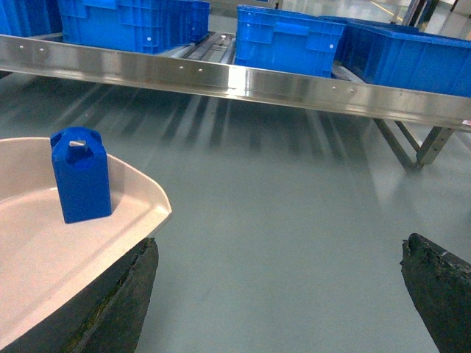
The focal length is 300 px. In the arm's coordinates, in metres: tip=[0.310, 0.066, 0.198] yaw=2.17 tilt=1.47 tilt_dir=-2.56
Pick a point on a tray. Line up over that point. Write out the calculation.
Tray: at (51, 257)
Where the gripper would land: below the image
Gap right in the image ≈ -0.162 m
Gap up in the image ≈ 0.106 m
Image right, in the arm's axes = (cos(yaw), sin(yaw)) = (cos(2.17), sin(2.17)) = (-0.564, 0.826)
Image up, in the arm's axes = (-sin(yaw), cos(yaw)) = (-0.826, -0.564)
Move = gap right · image right + gap up · image up = -0.162 · (-0.564, 0.826) + 0.106 · (-0.826, -0.564) = (0.004, -0.194) m
Goal = tip + move = (0.310, 0.066) + (0.004, -0.194) = (0.314, -0.128) m
Distance to move = √(0.004² + (-0.194)²) = 0.194 m
Already lined up (within 0.02 m)? 0.194 ≥ 0.02, so no
